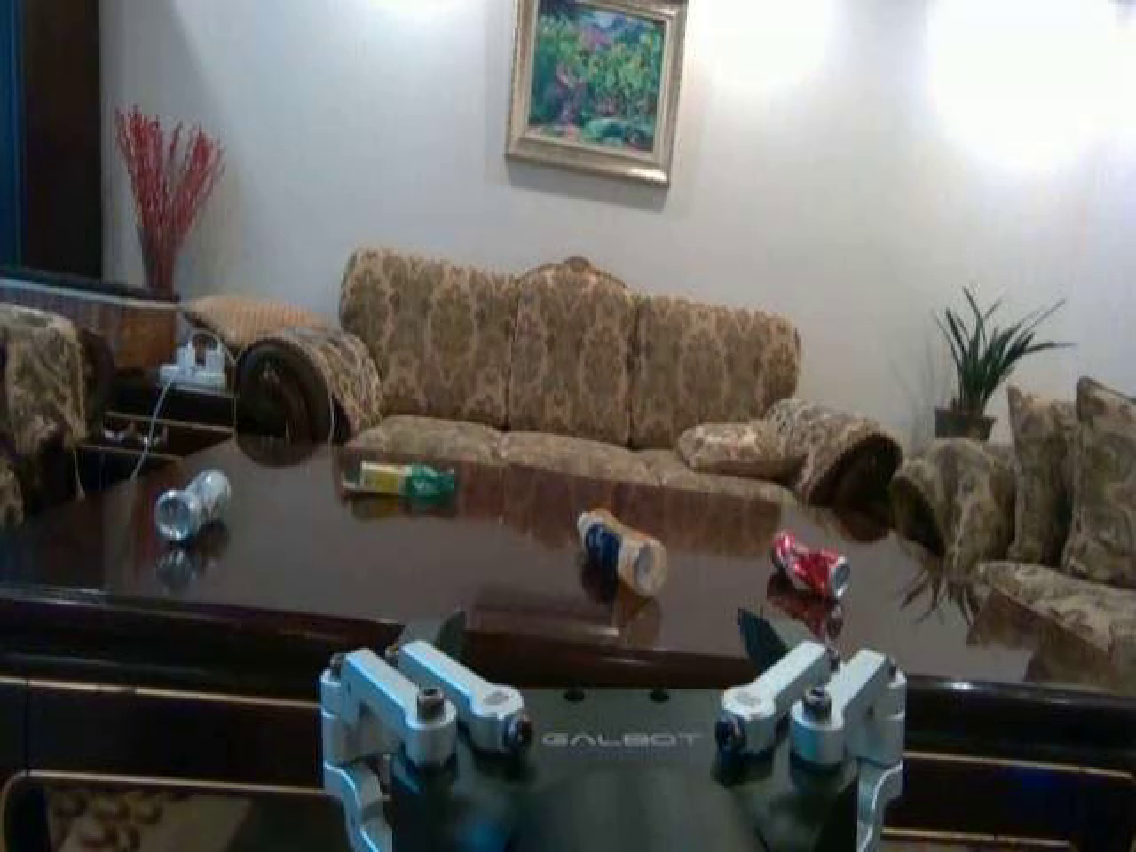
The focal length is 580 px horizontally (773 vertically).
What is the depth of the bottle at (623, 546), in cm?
95.5
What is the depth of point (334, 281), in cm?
275.1
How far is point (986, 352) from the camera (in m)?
2.73
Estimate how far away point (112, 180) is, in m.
2.63
